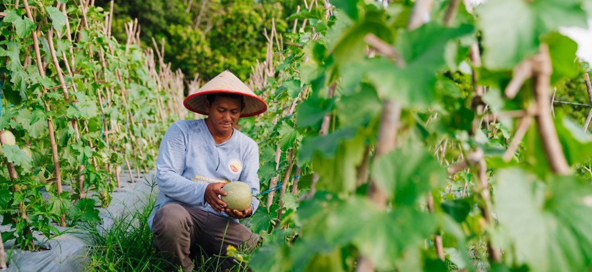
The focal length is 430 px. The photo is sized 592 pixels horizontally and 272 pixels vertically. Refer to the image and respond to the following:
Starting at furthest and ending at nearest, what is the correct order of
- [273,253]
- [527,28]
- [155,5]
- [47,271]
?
[155,5]
[47,271]
[273,253]
[527,28]

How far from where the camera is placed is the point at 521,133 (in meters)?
0.76

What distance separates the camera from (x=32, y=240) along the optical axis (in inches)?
96.7

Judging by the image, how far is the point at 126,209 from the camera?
3.76 meters

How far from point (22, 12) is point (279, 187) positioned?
1837 mm

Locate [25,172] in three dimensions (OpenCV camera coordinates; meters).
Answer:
(-1.52, 0.21, 2.43)

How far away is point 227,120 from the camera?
2.85 meters

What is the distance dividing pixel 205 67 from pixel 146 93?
39.6 ft

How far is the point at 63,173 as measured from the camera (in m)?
3.10

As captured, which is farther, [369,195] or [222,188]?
[222,188]

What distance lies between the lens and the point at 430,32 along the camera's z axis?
2.25 feet

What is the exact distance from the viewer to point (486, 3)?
2.16 feet

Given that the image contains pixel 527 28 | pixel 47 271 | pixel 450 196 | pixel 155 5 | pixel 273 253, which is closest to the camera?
pixel 527 28

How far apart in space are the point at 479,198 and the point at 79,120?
300 cm

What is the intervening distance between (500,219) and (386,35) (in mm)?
386

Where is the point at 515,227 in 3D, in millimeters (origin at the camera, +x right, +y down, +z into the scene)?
(332, 140, 654)

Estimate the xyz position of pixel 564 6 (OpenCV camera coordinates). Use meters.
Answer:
(0.41, -0.20, 0.66)

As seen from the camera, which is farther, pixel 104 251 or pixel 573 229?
pixel 104 251

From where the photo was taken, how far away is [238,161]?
2.96 meters

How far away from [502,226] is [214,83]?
2264 millimetres

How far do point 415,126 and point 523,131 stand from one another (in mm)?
185

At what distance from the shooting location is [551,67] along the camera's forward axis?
79cm
